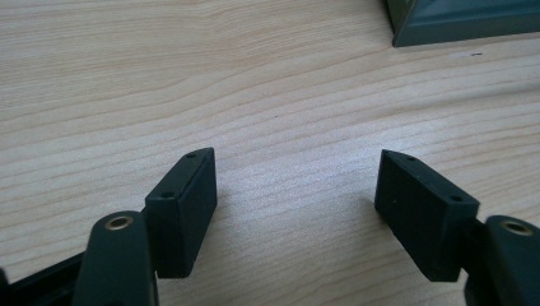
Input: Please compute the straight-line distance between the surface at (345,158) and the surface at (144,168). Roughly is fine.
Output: 0.09 m
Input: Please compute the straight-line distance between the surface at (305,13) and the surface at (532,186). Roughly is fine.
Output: 0.14 m
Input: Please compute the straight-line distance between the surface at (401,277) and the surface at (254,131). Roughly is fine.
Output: 0.08 m
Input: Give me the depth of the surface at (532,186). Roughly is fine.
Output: 0.11 m
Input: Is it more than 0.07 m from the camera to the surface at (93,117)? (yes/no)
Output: Yes
